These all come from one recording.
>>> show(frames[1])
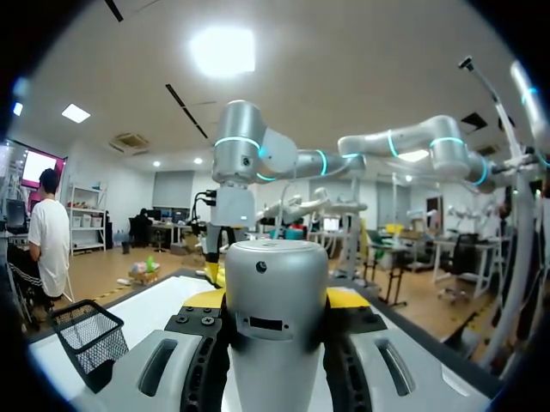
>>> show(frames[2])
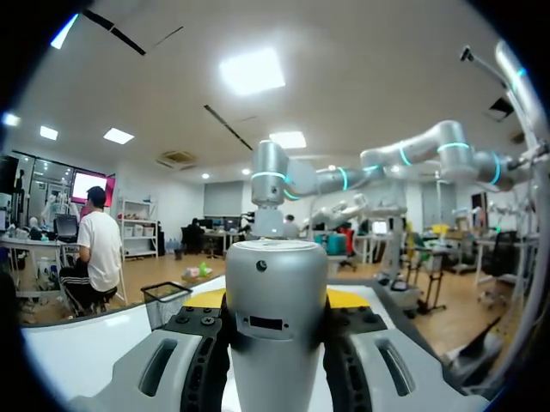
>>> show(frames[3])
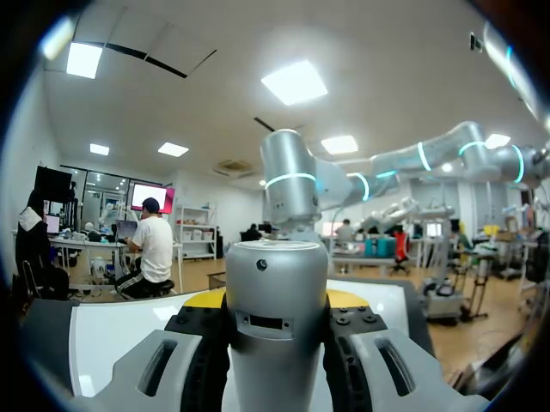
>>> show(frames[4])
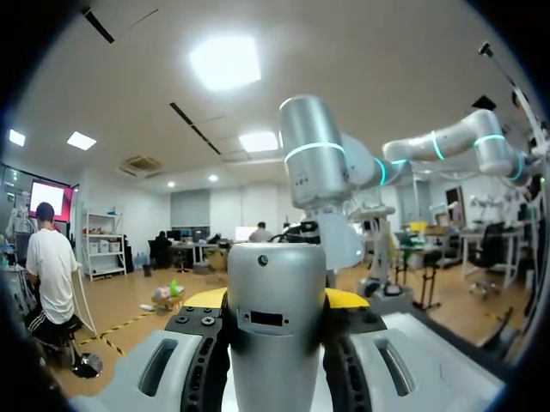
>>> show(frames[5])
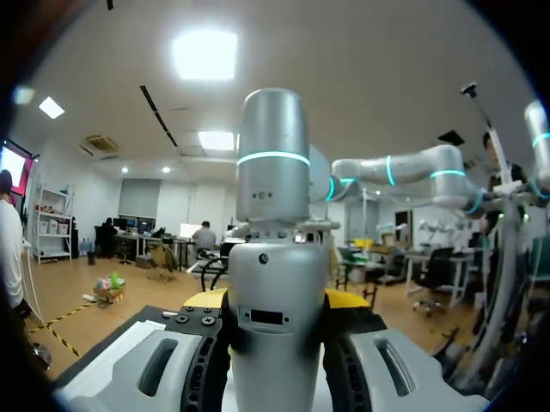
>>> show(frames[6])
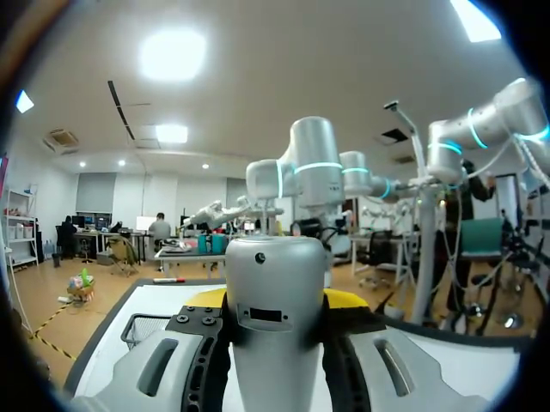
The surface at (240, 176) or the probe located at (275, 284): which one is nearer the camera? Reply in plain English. The probe located at (275, 284) is nearer the lens.
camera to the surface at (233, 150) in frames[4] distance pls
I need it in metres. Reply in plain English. Looks like 3.30 m.
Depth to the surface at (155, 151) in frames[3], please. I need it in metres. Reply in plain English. Roughly 3.31 m from the viewpoint.
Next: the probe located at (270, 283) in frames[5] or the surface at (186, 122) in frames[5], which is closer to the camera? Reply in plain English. The probe located at (270, 283) in frames[5] is closer to the camera.
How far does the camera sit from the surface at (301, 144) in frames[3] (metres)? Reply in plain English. Approximately 0.34 m.
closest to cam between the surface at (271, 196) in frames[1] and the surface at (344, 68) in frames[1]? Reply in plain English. The surface at (344, 68) in frames[1].
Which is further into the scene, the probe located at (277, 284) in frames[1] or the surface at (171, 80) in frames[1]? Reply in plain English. My answer is the surface at (171, 80) in frames[1].
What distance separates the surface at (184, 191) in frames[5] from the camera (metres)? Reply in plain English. 4.43 m.
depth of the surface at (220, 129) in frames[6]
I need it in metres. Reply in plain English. Somewhere near 2.83 m.
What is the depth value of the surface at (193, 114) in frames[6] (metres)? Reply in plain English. The depth is 2.27 m.
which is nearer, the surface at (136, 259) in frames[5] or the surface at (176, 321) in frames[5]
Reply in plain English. The closer one is the surface at (176, 321) in frames[5].
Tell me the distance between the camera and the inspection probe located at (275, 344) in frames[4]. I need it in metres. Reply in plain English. The camera is 0.06 m from the inspection probe located at (275, 344) in frames[4].
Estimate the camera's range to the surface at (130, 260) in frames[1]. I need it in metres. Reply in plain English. I'd estimate 2.68 m.
